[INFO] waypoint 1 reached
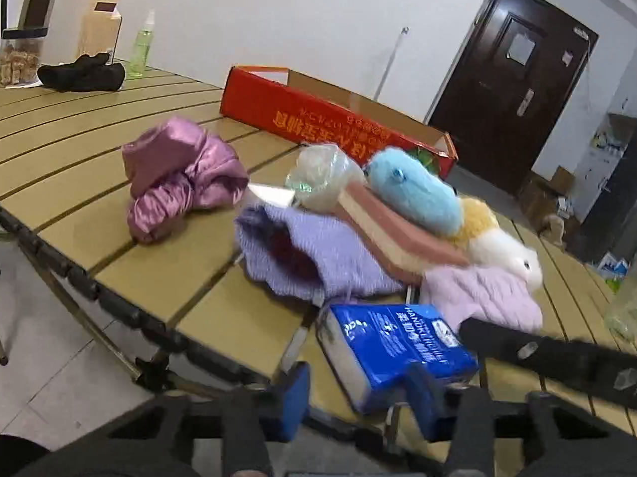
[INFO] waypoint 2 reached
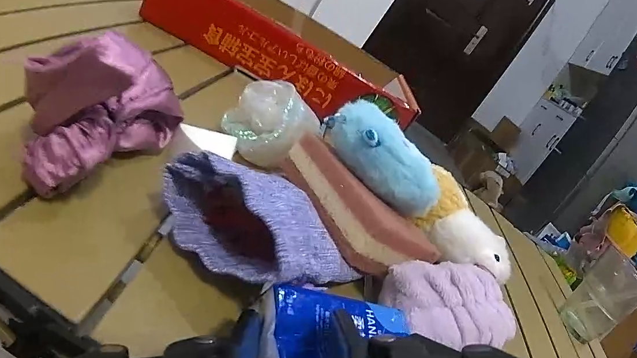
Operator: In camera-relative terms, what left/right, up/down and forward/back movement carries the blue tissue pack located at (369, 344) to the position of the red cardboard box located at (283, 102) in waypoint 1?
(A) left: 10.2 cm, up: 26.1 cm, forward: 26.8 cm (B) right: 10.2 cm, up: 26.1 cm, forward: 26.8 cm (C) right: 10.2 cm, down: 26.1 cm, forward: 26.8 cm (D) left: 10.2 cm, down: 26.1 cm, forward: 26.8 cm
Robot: A
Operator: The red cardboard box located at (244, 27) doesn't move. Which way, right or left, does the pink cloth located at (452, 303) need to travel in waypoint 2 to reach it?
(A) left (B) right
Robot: A
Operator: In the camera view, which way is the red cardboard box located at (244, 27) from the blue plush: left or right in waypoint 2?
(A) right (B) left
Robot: B
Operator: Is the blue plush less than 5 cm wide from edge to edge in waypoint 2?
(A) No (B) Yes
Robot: B
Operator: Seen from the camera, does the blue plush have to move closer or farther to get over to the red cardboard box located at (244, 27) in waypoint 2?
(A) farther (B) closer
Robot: A
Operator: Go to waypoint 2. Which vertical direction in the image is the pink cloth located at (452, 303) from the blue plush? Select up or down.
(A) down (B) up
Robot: A
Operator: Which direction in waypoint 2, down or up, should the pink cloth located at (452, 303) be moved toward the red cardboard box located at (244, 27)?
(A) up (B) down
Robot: A
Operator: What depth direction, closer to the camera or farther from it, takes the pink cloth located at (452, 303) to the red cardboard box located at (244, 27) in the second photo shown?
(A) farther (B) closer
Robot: A
